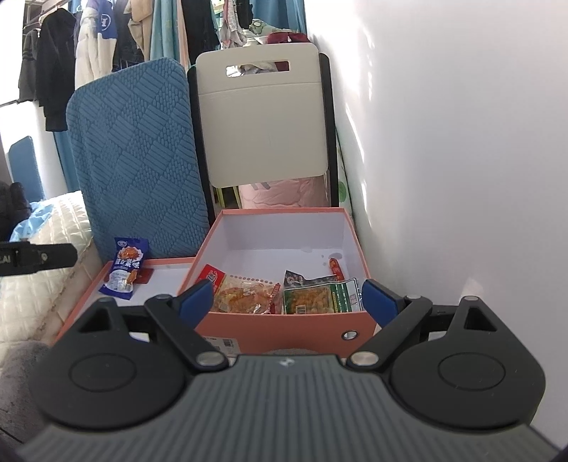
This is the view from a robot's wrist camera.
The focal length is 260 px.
Prompt: Given point <275, 99> and the orange box at <284, 327>, return the one closer to the camera. Use a full sentence.
Response: Out of point <275, 99> and the orange box at <284, 327>, closest to the camera is the orange box at <284, 327>.

Prompt: Depth of point <425, 184> from the viewer? Use a full sentence.
Response: Point <425, 184> is at a depth of 22 in.

Prompt: How far is point <351, 164> from where the picture was taken? Use a full sentence.
Response: Point <351, 164> has a depth from the camera of 43 in.

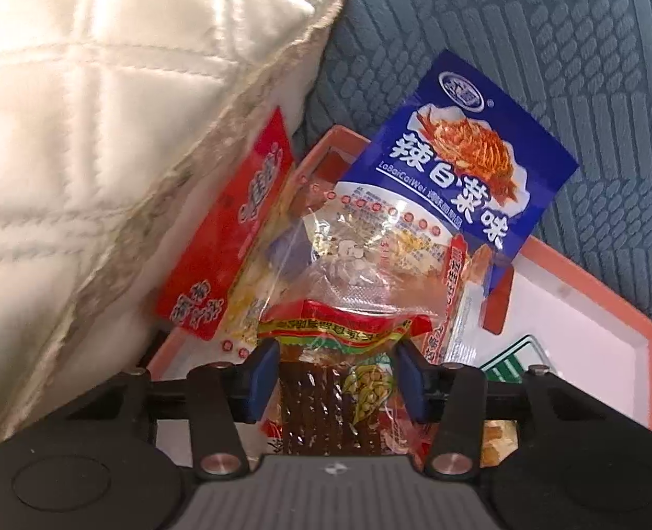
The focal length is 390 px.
Prompt: Given the small red packet at <339, 347> and the blue packet at <459, 158>, return the one closer to the camera. Use a full sentence.
Response: Out of the small red packet at <339, 347> and the blue packet at <459, 158>, closest to the camera is the small red packet.

Prompt: Depth of point <446, 100> from the viewer? Use a full sentence.
Response: Point <446, 100> is at a depth of 9 in.

Prompt: How far is point <555, 83> from where the picture was taken? Use a full sentence.
Response: Point <555, 83> has a depth from the camera of 7 in.

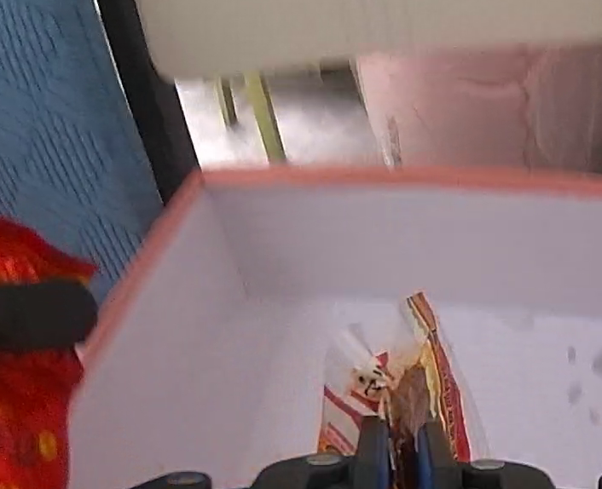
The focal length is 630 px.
Prompt: Given point <498, 123> and point <349, 56>, return the one closer to the camera. Use a full sentence.
Response: Out of point <498, 123> and point <349, 56>, closest to the camera is point <349, 56>.

Prompt: Depth of point <393, 282> from the viewer? Use a full sentence.
Response: Point <393, 282> is at a depth of 17 in.

Prompt: How far is point <566, 142> from where the picture was taken? Use a full sentence.
Response: Point <566, 142> has a depth from the camera of 38 in.

